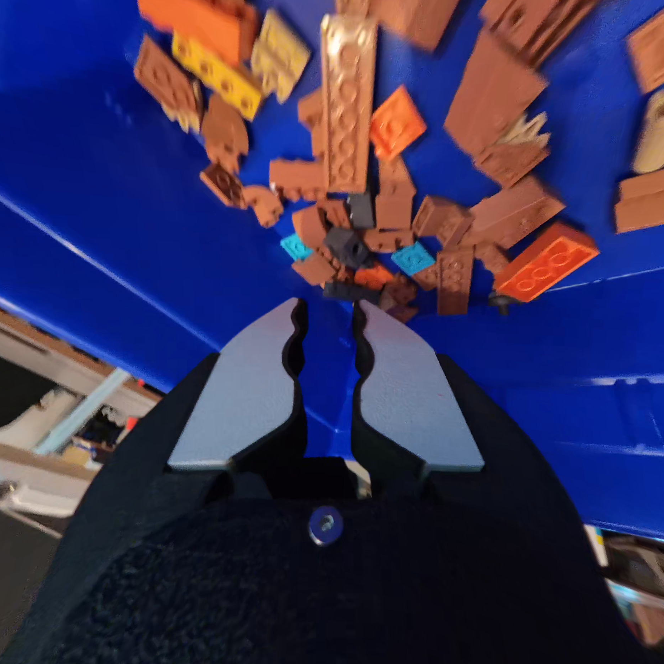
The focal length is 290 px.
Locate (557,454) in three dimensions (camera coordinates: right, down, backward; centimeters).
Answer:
(8.7, 4.7, -11.2)

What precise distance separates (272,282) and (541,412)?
0.139 meters

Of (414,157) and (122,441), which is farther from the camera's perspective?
(414,157)

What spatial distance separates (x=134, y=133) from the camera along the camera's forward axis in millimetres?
111

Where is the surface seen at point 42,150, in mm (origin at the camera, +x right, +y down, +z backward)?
(-92, -58, -90)

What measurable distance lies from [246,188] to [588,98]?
0.130 meters

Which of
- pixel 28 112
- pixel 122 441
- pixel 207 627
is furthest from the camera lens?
pixel 28 112

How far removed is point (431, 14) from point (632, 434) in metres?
0.148

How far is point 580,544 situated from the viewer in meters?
0.051

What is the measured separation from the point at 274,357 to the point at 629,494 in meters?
0.126

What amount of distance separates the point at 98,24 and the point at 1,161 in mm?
53

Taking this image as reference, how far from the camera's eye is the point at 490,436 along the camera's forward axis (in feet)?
0.226

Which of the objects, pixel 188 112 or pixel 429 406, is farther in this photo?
pixel 188 112

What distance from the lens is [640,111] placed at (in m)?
0.087

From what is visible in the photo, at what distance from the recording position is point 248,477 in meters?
0.059

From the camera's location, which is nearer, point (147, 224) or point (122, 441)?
point (122, 441)

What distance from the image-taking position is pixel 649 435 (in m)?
0.100

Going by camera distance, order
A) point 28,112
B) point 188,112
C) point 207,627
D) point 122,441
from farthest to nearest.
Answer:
1. point 188,112
2. point 28,112
3. point 122,441
4. point 207,627

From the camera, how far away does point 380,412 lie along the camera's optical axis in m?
0.074

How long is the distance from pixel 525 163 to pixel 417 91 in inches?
1.76

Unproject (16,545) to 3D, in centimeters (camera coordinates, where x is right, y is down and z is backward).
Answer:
(-20.2, 13.6, -18.5)

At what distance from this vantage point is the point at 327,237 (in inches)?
5.61

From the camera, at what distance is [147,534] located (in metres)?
0.051
